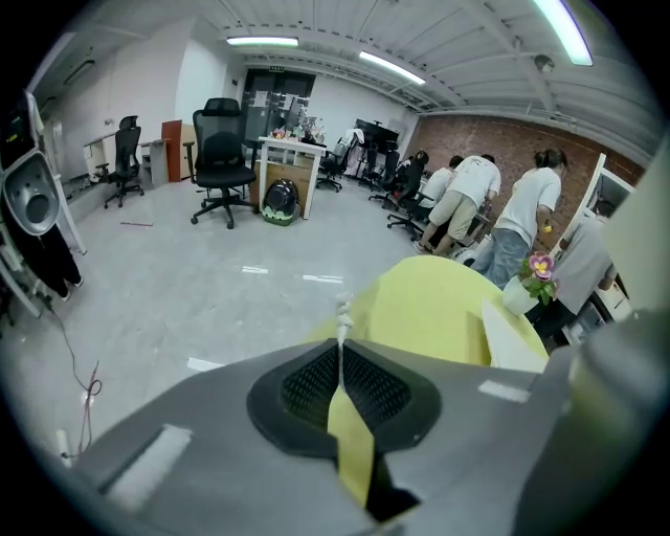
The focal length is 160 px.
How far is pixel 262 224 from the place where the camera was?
139.6cm

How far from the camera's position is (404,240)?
79.49 inches

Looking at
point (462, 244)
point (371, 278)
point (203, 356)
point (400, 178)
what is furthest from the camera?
point (400, 178)

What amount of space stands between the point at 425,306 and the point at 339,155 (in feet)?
9.950

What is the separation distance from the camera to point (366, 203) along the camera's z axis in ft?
9.284

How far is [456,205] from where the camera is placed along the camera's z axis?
53.09 inches

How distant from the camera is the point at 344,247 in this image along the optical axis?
1.475 m

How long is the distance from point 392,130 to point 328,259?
460.5cm

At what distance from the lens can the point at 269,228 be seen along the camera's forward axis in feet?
4.523

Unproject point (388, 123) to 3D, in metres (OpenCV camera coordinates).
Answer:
(1.382, -3.875, 3.390)

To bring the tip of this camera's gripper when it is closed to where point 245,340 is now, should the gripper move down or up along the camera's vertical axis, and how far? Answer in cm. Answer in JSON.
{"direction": "down", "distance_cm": 31.0}

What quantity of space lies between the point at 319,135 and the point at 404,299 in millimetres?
2800

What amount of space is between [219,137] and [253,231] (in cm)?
99.0

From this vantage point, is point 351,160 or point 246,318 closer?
point 246,318

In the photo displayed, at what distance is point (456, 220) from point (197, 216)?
250.8 centimetres

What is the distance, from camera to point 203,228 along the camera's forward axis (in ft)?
3.688

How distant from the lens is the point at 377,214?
2.544 metres

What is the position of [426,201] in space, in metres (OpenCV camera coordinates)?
(1.124, -0.798, 1.798)

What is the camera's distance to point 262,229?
1.337m

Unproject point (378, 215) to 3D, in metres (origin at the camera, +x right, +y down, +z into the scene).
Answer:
(0.656, -0.803, 2.503)

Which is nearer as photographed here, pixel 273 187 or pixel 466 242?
pixel 273 187

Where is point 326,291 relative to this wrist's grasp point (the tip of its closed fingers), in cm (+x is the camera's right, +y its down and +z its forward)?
(-8.8, 12.7, 90.6)

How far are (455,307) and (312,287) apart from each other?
0.874 m

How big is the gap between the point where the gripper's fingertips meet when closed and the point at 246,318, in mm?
812

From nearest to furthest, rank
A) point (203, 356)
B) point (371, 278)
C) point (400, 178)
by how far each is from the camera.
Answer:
1. point (203, 356)
2. point (371, 278)
3. point (400, 178)

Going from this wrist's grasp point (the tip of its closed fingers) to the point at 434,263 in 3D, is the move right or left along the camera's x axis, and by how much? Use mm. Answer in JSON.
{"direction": "right", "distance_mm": 196}
